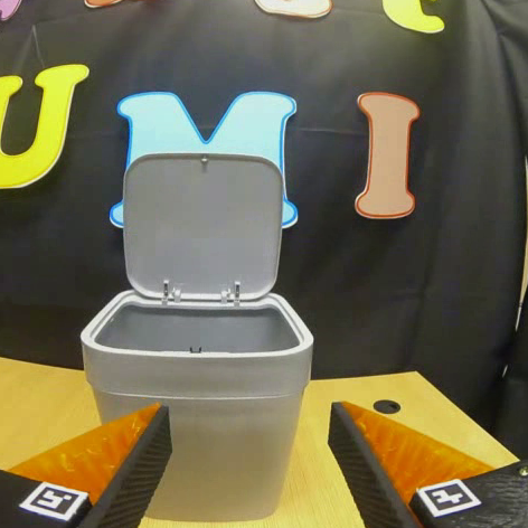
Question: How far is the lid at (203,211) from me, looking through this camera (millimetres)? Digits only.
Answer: 416

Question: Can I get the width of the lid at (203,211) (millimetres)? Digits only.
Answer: 189

